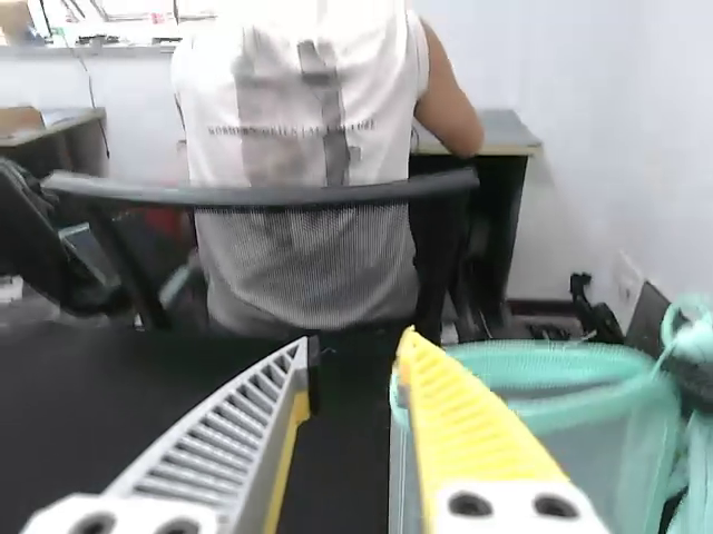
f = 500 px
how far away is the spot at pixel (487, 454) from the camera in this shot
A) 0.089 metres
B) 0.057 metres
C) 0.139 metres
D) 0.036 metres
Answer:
A)
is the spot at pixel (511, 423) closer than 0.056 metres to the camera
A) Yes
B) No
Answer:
B)
